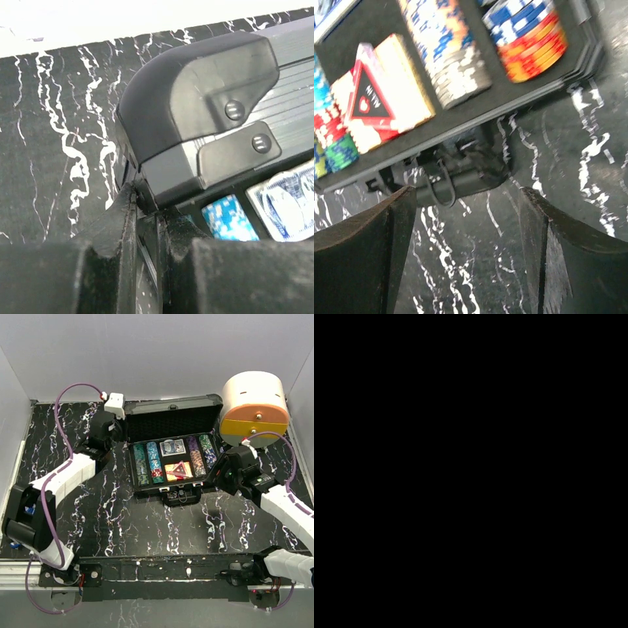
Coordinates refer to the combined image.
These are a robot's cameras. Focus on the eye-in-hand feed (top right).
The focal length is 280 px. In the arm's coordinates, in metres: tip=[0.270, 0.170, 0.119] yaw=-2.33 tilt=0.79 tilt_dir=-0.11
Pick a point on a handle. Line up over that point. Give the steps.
Handle: pixel (464, 177)
Where the gripper would land: (534, 150)
Offset right in the image ~ -0.055 m
Offset up in the image ~ -0.026 m
Image right, in the arm's axes = (cos(yaw), sin(yaw)) = (cos(-2.33), sin(-2.33)) = (-0.688, -0.725)
Image up, in the arm's axes = (-sin(yaw), cos(yaw)) = (0.725, -0.688)
Move = offset right * image right + offset up * image up = -0.055 * (-0.688, -0.725) + (-0.026) * (0.725, -0.688) = (0.019, 0.058) m
New position = tip + move = (0.270, 0.170) + (0.019, 0.058) = (0.289, 0.228) m
Length of the move = sqrt(0.019**2 + 0.058**2) = 0.061 m
Lined up before the move (within 0.02 m)? 0.061 >= 0.02, so no
